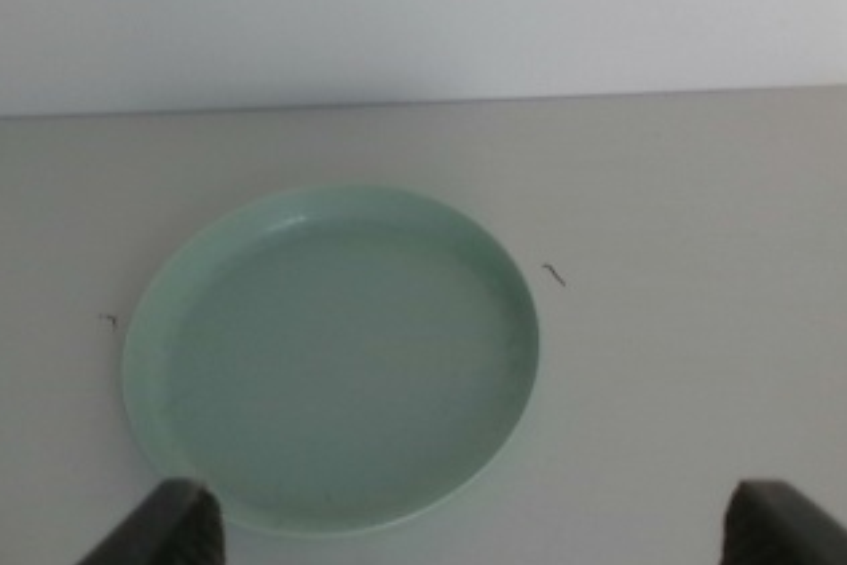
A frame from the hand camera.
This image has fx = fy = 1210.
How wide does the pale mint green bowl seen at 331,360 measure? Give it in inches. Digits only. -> 7
